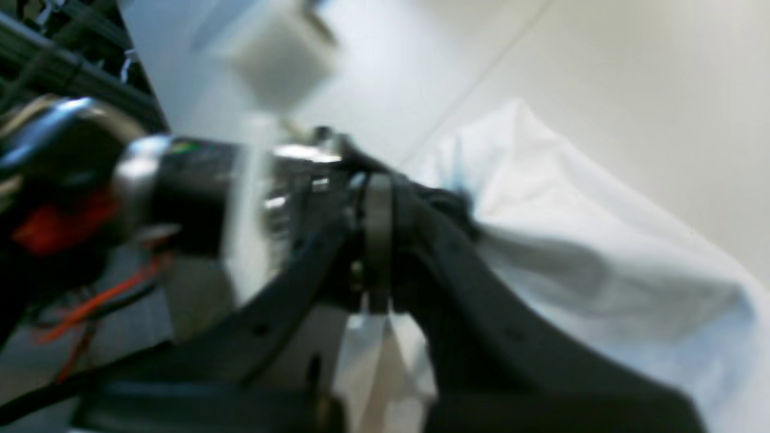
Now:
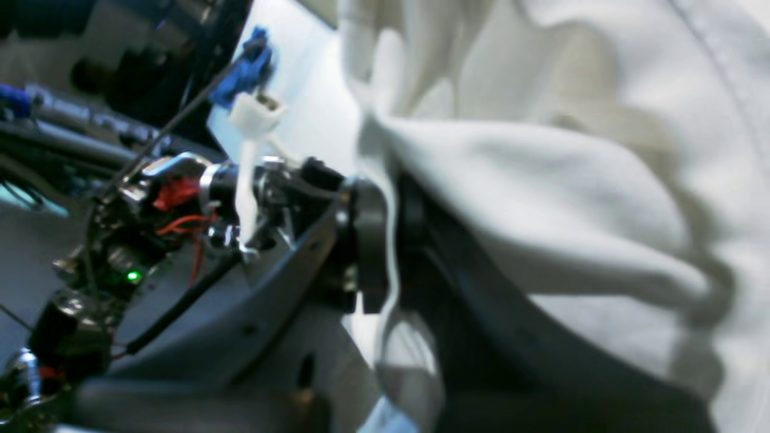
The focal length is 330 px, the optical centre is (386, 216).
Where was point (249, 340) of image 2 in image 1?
on the gripper
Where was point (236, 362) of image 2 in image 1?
on the gripper
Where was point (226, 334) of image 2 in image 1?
on the gripper
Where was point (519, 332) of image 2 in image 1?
on the gripper
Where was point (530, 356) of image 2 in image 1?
on the gripper
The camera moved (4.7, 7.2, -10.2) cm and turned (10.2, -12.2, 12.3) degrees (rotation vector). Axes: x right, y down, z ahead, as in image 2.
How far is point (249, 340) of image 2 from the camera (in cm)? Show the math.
In image 1: it moves with the camera, so can't triangulate
Depth by eye ≈ 5.6 cm
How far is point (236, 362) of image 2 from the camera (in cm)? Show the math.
In image 1: it moves with the camera, so can't triangulate
Depth by eye ≈ 5.1 cm
